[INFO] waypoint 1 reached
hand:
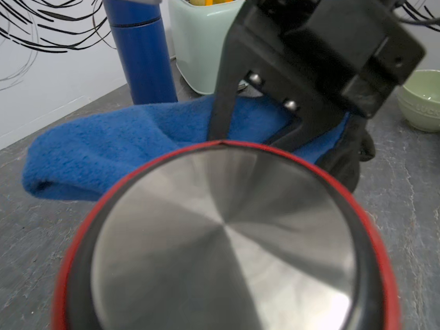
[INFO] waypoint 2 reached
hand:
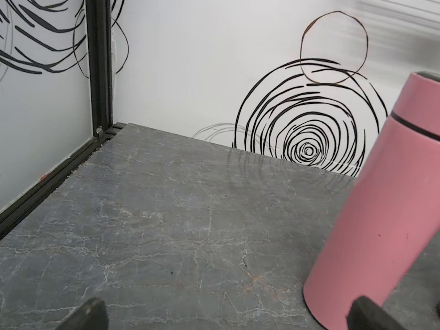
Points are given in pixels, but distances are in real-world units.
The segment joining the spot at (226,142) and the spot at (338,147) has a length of 23.8 centimetres.
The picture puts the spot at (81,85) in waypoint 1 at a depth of 61.8 centimetres.
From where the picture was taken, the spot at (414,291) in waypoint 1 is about 25.2 centimetres away.
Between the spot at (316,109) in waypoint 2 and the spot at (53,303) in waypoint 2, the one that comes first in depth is the spot at (53,303) in waypoint 2.
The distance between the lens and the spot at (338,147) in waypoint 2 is 55.1 centimetres.
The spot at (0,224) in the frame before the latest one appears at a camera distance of 36.3 centimetres.
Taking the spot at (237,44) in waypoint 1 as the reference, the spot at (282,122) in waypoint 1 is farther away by 2.6 centimetres.
